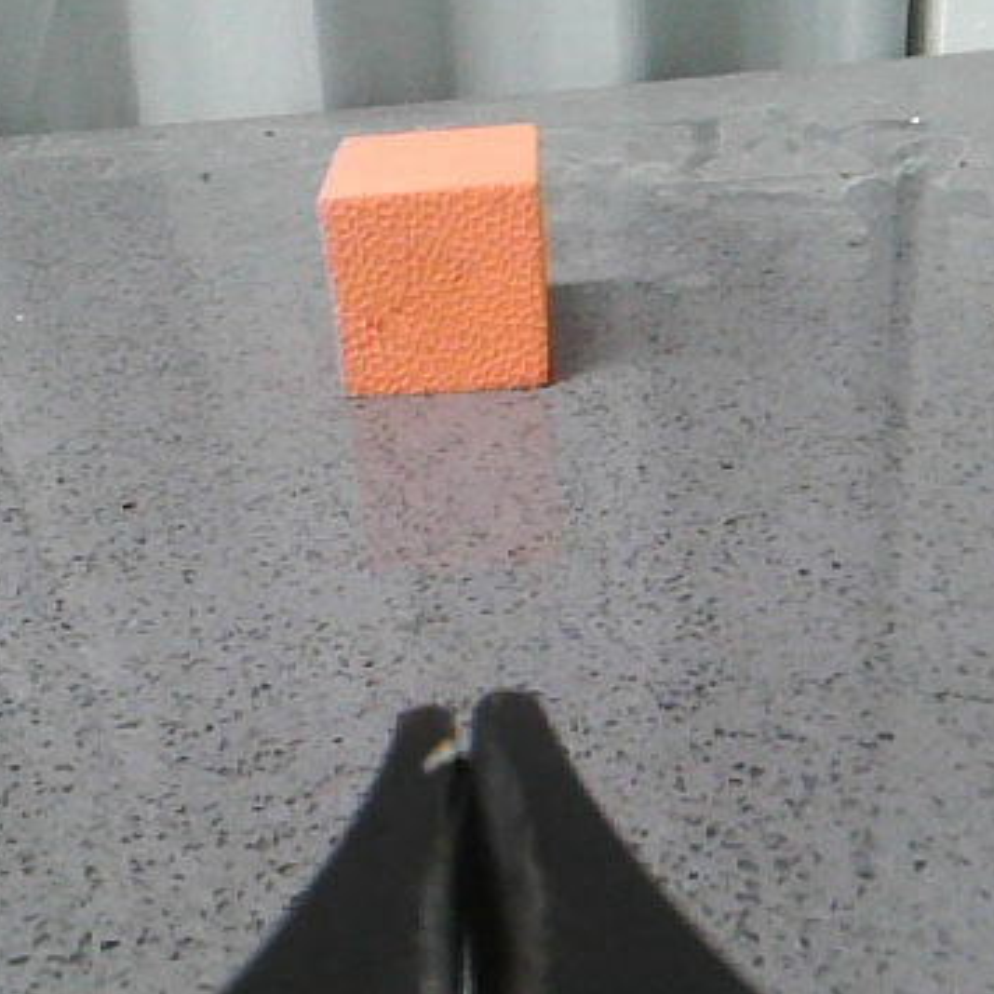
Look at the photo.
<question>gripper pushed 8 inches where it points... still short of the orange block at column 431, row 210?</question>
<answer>yes</answer>
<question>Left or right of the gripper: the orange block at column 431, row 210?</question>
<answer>Left for the orange block at column 431, row 210.</answer>
